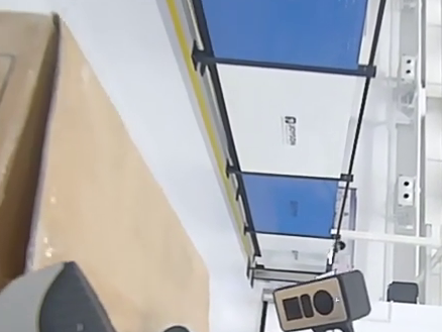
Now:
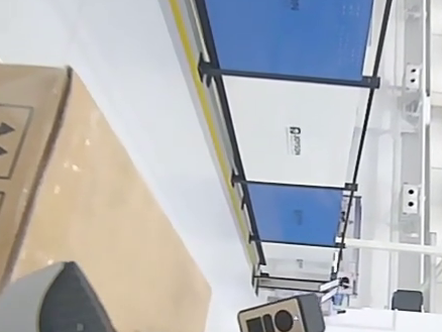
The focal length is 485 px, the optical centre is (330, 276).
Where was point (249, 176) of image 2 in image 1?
[244, 166]
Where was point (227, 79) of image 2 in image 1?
[221, 67]
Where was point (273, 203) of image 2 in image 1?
[269, 194]
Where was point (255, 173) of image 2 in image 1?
[250, 163]
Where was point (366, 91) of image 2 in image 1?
[362, 80]
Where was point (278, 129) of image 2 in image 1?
[273, 119]
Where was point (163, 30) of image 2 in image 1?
[156, 17]
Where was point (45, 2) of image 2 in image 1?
out of view
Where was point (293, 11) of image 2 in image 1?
out of view
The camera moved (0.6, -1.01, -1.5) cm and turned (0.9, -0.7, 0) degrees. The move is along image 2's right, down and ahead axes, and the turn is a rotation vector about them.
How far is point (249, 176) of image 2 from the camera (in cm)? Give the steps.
Match in image 1: (244, 166)
Lens distortion: small
Without the rotation = (244, 166) rotated by (-0.9, 0.7, 0) degrees = (250, 174)
Shift in y = 174 - 176 = -2 px, too small to triangulate
Depth by eye ≈ 426.6 cm
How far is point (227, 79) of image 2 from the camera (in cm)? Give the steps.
Match in image 1: (221, 67)
Lens distortion: small
Without the rotation = (221, 67) rotated by (-0.9, 0.7, 0) degrees = (228, 77)
Shift in y = 77 - 79 = -2 px, too small to triangulate
Depth by eye ≈ 316.3 cm
